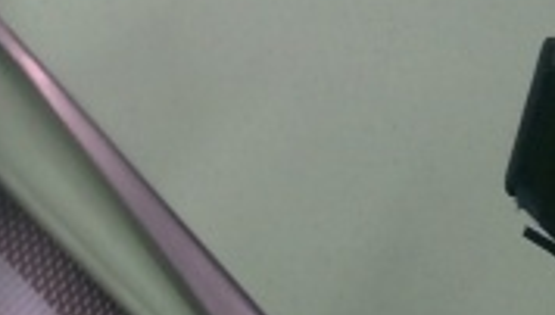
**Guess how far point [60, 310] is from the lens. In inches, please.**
5.6in

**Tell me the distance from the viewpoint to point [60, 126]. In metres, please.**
0.151m

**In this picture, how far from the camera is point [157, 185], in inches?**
6.2in

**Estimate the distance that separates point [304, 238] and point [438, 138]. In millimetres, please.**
50mm

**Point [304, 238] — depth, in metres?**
0.170m

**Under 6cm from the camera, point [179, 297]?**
No

